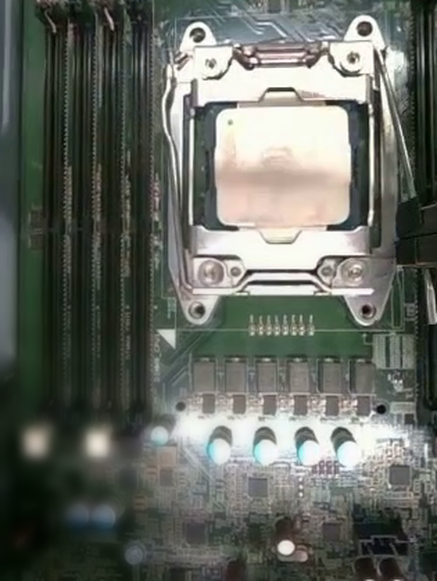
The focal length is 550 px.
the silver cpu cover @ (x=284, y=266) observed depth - 18 centimetres
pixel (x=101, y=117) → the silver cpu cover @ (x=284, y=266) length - 8 centimetres
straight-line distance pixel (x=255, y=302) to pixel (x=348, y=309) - 3 centimetres
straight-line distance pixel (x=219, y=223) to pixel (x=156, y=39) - 7 centimetres
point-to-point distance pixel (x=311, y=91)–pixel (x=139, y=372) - 11 centimetres
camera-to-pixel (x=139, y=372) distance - 19 centimetres
